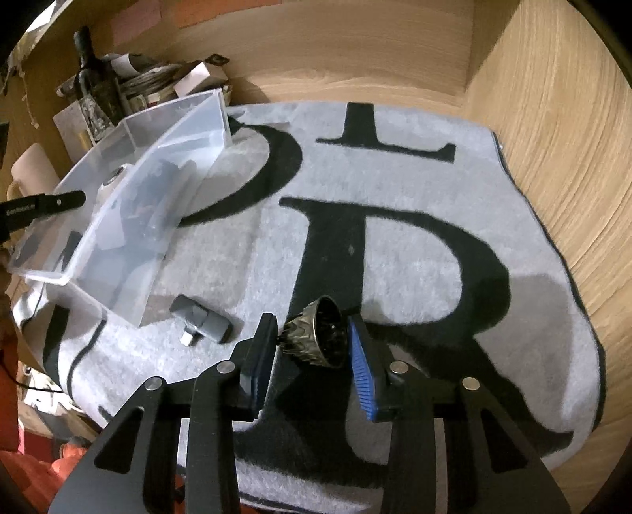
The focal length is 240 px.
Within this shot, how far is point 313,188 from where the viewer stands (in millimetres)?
205

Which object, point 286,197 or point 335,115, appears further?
point 335,115

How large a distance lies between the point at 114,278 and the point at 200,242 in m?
0.076

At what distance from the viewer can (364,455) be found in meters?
0.088

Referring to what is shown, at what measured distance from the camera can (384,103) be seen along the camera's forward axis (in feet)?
1.164

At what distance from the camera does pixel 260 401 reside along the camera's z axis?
7.3 cm

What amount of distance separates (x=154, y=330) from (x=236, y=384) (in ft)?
0.322

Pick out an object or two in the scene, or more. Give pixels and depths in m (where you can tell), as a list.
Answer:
- dark ridged metal cup [316,336]
- grey mat [395,178]: 0.210 m
- small grey adapter [204,318]: 0.129 m
- bin [130,222]: 0.125 m

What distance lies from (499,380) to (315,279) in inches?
5.25

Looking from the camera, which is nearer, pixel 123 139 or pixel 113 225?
pixel 113 225

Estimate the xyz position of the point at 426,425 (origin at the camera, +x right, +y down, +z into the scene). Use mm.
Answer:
(31, 43, 49)

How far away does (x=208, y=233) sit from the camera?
0.181 metres

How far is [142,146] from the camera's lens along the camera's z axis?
10.38 inches

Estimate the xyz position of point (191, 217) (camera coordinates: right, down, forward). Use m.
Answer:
(-0.104, -0.039, 0.193)

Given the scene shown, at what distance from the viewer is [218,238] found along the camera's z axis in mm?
177

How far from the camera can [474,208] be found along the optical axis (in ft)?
0.595

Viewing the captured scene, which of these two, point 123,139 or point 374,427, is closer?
point 374,427
